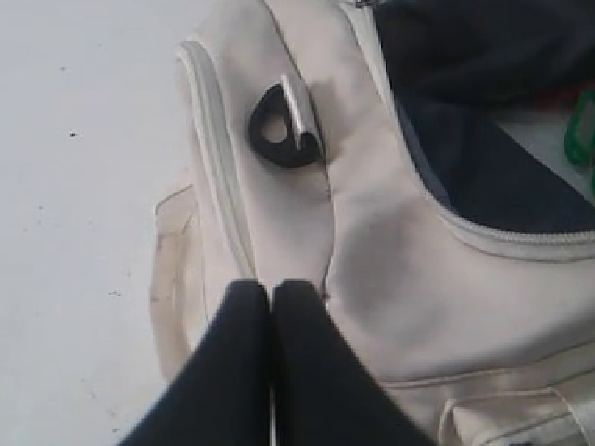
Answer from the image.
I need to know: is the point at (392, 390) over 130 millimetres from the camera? Yes
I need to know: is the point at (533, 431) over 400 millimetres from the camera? No
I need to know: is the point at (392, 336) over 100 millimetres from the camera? Yes
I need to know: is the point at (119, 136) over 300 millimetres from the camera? Yes
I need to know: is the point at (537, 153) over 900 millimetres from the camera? No
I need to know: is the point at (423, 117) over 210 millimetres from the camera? Yes
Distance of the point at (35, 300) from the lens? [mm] 498 millimetres
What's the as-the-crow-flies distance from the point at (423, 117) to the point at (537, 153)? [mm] 112 millimetres
